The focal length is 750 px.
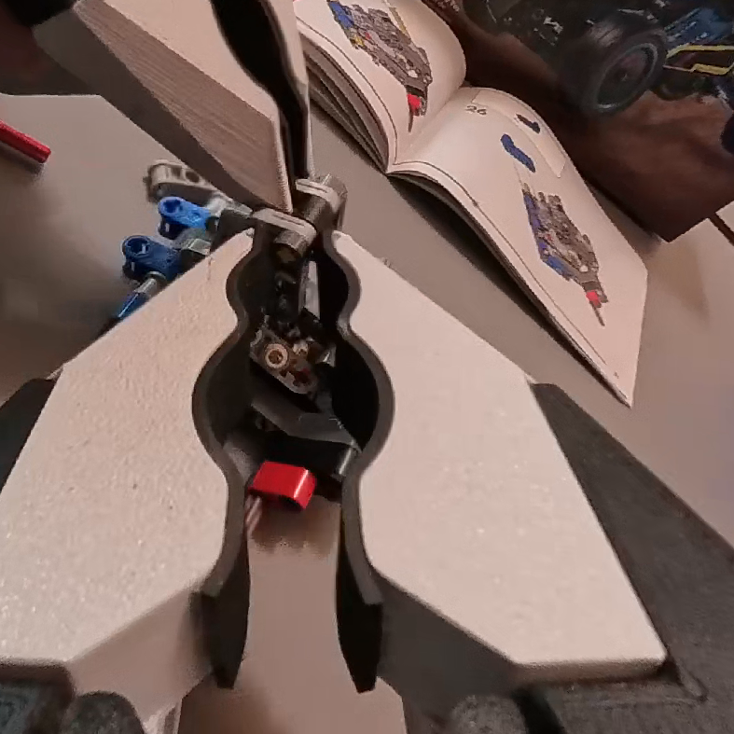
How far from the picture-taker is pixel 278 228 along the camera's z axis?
0.478 ft

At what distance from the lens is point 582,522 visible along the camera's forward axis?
80mm

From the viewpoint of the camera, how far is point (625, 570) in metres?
0.076

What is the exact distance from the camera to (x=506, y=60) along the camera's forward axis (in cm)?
35.4

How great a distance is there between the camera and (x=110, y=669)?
0.213 ft

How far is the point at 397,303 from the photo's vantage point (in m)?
0.111

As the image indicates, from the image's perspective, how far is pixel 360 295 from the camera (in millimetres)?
112

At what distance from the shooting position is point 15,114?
18.6cm

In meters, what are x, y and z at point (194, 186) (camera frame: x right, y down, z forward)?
(-0.049, -0.052, 0.203)

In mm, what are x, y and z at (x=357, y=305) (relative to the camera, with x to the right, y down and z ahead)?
(-2, -10, 110)

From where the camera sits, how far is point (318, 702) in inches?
6.62
